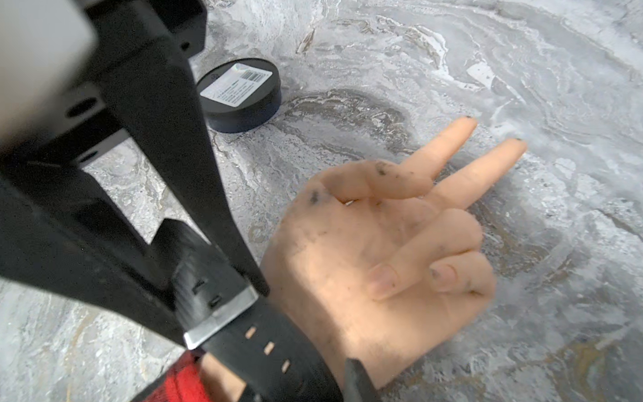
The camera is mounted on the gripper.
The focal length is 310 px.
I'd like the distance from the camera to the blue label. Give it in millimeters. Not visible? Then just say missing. missing
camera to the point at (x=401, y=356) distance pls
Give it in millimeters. Close to 111mm.
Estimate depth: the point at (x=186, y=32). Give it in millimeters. 94mm or so.
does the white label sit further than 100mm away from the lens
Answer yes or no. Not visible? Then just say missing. Yes
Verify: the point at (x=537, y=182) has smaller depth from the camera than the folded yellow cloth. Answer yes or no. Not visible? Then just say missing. missing
